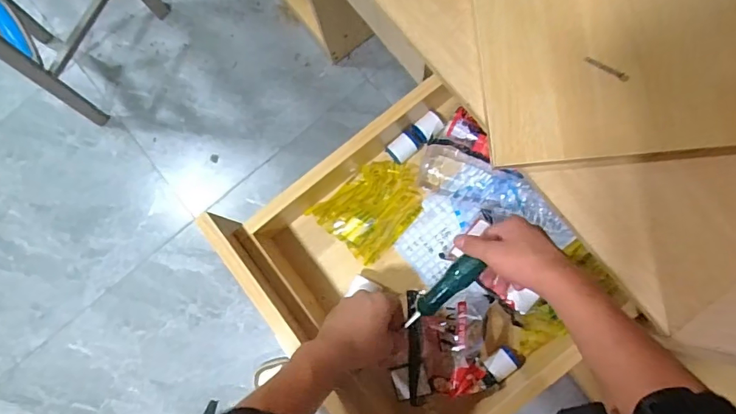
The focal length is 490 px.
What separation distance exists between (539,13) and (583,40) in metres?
0.051

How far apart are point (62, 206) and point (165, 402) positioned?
22.66 inches

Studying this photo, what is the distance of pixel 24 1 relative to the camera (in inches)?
50.91

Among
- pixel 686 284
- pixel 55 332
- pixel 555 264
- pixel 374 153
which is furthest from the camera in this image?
pixel 55 332

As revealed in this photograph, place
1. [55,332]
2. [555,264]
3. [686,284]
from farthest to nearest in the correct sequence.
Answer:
[55,332]
[686,284]
[555,264]

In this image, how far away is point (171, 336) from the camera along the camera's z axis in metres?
1.218

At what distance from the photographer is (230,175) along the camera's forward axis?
127.3 cm

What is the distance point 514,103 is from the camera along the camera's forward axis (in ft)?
1.556

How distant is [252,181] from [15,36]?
626mm

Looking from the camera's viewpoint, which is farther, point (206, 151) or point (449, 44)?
point (206, 151)

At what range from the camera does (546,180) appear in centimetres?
48.2

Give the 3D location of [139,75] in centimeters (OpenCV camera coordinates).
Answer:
(-62.3, -35.9, 132.4)

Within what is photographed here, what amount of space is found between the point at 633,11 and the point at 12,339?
4.892 feet

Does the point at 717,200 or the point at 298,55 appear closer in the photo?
the point at 717,200

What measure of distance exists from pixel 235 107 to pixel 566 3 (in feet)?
3.191

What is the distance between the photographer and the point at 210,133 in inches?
50.74

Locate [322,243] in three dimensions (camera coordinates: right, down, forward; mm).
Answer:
(-59, 47, 628)

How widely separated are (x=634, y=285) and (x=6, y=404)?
4.771 ft

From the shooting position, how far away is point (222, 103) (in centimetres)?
129.7

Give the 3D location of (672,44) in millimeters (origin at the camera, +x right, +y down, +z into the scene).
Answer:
(298, -159, 476)

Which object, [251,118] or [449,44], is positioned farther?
[251,118]

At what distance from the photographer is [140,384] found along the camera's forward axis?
122.6 centimetres

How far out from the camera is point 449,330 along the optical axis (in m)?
0.569
